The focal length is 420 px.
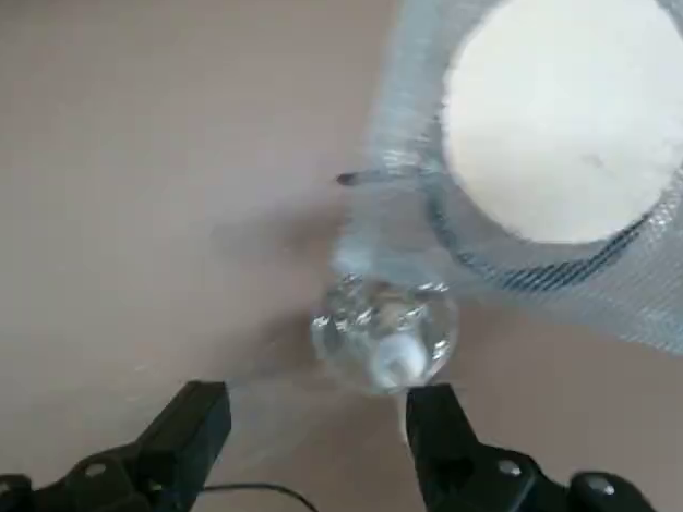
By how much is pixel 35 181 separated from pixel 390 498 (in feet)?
1.02

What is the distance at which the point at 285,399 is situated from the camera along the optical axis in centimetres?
27.9

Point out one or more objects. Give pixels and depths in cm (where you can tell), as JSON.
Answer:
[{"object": "lamp", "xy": [384, 332]}, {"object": "tripod", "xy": [568, 112], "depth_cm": 13.1}]

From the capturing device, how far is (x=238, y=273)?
0.27 metres

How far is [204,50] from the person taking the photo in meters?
0.26

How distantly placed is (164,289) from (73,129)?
0.367 ft

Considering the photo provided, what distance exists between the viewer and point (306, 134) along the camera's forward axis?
0.857ft

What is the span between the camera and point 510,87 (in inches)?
5.15

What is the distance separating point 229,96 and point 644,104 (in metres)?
0.21

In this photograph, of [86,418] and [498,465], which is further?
[86,418]

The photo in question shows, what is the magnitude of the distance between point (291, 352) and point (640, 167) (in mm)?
212

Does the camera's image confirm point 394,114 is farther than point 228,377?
No

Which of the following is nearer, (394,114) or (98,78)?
(394,114)

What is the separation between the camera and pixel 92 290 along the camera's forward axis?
270 millimetres

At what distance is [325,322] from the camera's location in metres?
0.27

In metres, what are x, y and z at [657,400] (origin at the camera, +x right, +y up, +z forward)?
(0.218, -0.100, 0.284)

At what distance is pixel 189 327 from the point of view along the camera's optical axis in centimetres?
27.3

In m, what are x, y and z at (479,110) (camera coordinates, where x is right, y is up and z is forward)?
(0.044, 0.046, 0.133)
